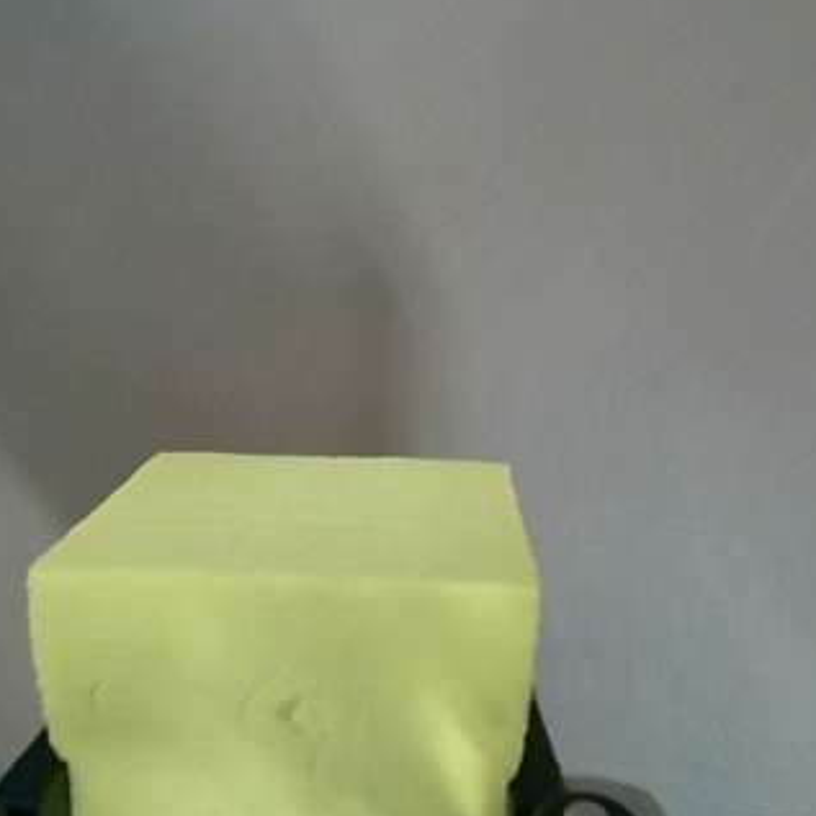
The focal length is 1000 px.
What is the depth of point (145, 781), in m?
0.125
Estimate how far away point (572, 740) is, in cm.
22.9
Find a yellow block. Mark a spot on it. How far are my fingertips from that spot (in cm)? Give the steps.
Where the fingertips would meet: at (303, 759), depth: about 16.4 cm
Yellow block: at (287, 642), depth: about 11.9 cm
Ahead = object depth - fingertip depth = 11.9 - 16.4 = -4.5 cm
Right of the fingertips: about 0.1 cm
Down from the fingertips: about -3.1 cm
Total distance = sqrt(ahead^2 + right^2 + down^2) = sqrt((-4.5)^2 + 0.1^2 + (-3.1)^2) = 5.5 cm
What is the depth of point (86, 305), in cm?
20.8
